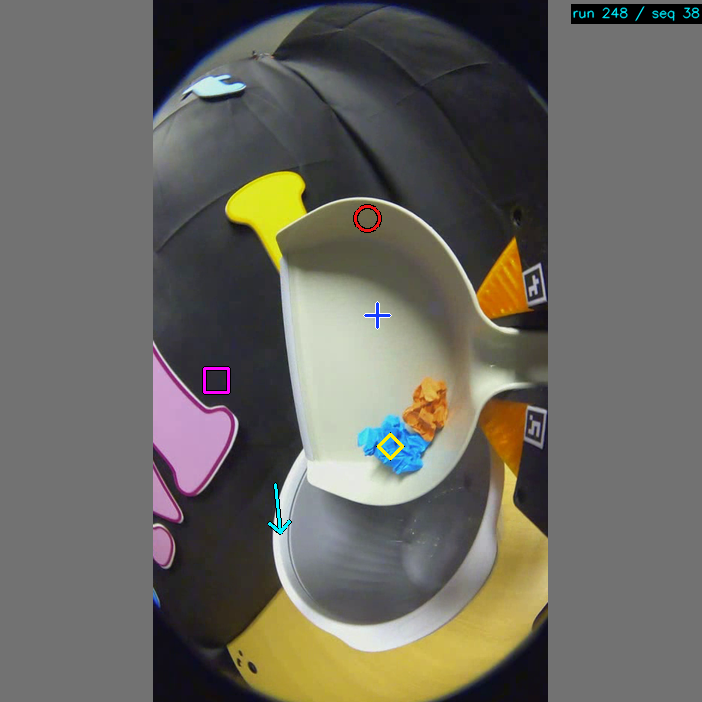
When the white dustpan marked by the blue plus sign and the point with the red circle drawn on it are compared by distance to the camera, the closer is the point with the red circle drawn on it.
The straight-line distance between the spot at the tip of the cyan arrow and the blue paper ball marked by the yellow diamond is 15.9 cm.
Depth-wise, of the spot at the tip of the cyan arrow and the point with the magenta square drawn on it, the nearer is the spot at the tip of the cyan arrow.
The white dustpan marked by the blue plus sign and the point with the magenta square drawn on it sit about 21.8 cm from each other.
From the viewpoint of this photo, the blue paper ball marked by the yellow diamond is 15.3 cm away.
